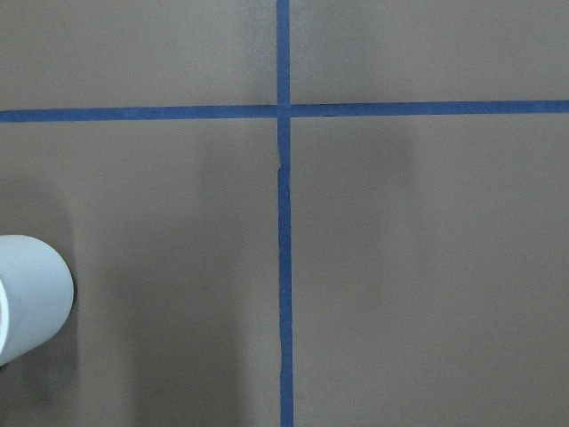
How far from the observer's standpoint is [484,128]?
31.6 centimetres

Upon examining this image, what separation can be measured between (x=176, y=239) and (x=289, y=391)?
5.80 inches

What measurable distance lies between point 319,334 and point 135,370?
14.7 cm

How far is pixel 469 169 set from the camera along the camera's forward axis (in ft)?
1.04

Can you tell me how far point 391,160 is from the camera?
1.041ft

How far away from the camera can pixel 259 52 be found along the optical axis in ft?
1.05

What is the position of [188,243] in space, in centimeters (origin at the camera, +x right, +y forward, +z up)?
(-7.6, 32.1, -2.4)

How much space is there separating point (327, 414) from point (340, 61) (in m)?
0.27

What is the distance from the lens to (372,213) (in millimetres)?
318

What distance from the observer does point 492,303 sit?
0.32 metres

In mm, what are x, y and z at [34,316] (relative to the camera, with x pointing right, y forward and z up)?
(-166, 271, -69)

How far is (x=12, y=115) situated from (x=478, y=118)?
1.191 feet

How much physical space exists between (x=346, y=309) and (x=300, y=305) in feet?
0.12

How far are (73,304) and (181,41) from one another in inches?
8.77

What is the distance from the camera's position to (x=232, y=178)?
320 millimetres

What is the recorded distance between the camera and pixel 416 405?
1.042 ft

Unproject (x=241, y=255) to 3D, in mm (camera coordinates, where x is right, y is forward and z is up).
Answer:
(-34, 320, -34)

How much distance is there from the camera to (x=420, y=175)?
31.7 centimetres
